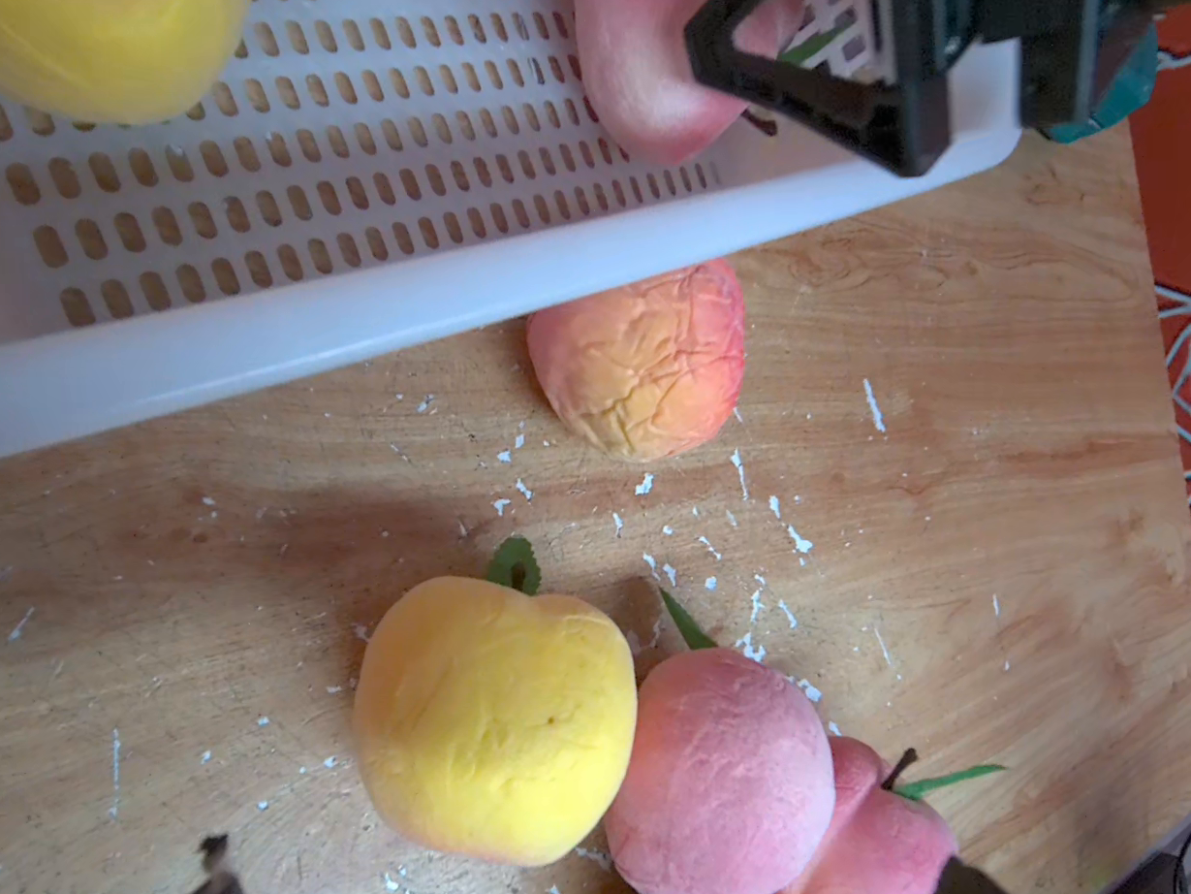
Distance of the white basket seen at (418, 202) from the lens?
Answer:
The camera is 22.2 centimeters from the white basket seen at (418, 202).
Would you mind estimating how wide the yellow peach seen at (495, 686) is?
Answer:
7.2 centimeters or so.
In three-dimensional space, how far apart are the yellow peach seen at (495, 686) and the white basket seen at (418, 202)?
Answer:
Best guess: 15.9 centimeters.
